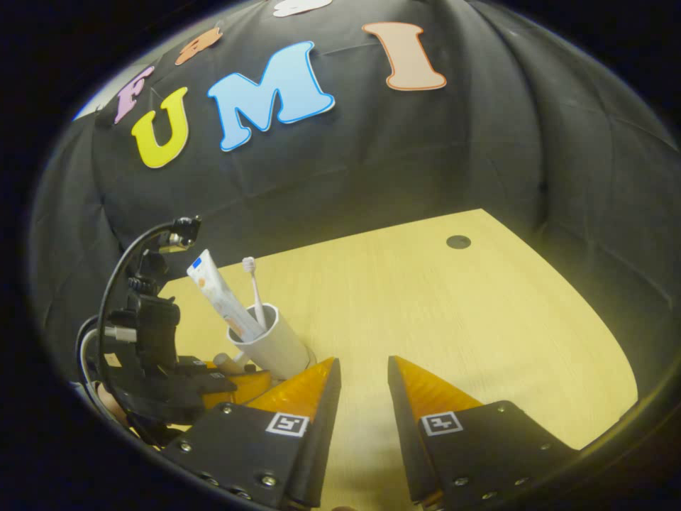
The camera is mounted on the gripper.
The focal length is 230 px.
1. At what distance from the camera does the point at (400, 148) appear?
around 18.8 inches
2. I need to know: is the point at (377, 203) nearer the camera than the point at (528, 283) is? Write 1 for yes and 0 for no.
0
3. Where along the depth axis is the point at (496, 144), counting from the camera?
around 16.4 inches
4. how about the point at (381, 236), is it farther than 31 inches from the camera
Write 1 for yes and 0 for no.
0
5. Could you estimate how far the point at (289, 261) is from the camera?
around 23.2 inches
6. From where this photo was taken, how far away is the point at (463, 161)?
around 18.7 inches
